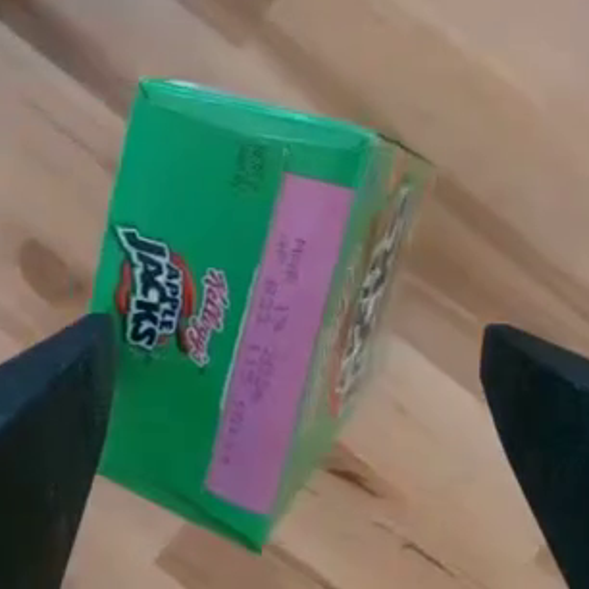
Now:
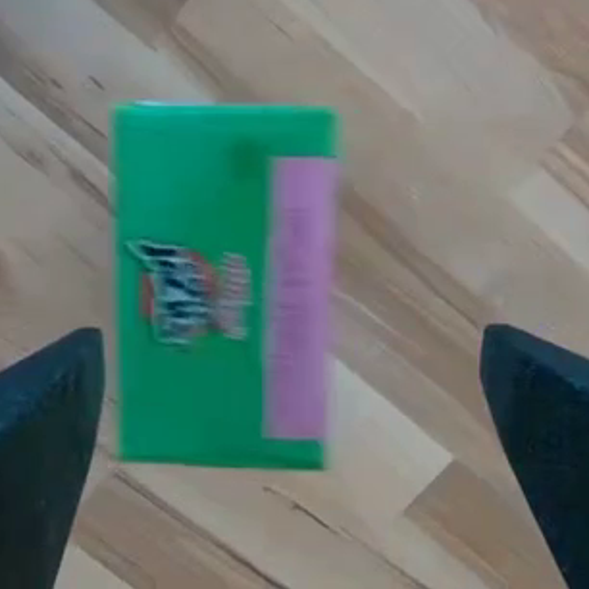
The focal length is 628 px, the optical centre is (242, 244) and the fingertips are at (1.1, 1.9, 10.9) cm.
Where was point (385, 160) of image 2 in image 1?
[505, 160]
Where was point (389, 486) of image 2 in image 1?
[521, 527]
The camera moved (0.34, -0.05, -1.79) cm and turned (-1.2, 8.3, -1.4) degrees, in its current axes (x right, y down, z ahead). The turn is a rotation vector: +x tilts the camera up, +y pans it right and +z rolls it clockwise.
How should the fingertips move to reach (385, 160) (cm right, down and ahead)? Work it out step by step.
Same point in image 1: (505, 160)
Lens distortion: small
Without the rotation = (505, 160) rotated by (1.2, -8.3, 1.4) degrees = (406, 156)
Parallax in x = 406 - 385 = 21 px
Pixels from centre = 406 - 242 = 164 px
Depth = (focal length * move right - pixels from centre * move ahead) / parallax = (628 * 0.34 - 164 * (-1.79)) / 21 = (213.52 - (-293.56)) / 21 = 507.08 / 21 = 24.1 cm
Right of the camera = (x - centre x) * depth / focal length = (385 - 242) * 24.1 / 628 = 5.5 cm
Down from the camera = (y - centre y) * depth / focal length = (160 - 244) * 24.1 / 628 = -3.2 cm
Offset = (right, down, depth) - fingertips = (5.5, -3.2, 24.1) - (1.1, 1.9, 10.9) = (4.4, -5.1, 13.2) cm
Between the fingers? no
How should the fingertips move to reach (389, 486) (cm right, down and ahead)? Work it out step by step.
Same point in image 1: (521, 527)
Lens distortion: small
Without the rotation = (521, 527) rotated by (1.2, -8.3, 1.4) degrees = (410, 503)
Parallax in x = 410 - 389 = 21 px
Pixels from centre = 410 - 242 = 168 px
Depth = (focal length * move right - pixels from centre * move ahead) / parallax = (628 * 0.34 - 168 * (-1.79)) / 21 = (213.52 - (-300.72)) / 21 = 514.24 / 21 = 24.5 cm
Right of the camera = (x - centre x) * depth / focal length = (389 - 242) * 24.5 / 628 = 5.7 cm
Down from the camera = (y - centre y) * depth / focal length = (486 - 244) * 24.5 / 628 = 9.4 cm
Offset = (right, down, depth) - fingertips = (5.7, 9.4, 24.5) - (1.1, 1.9, 10.9) = (4.6, 7.5, 13.6) cm
Between the fingers? no
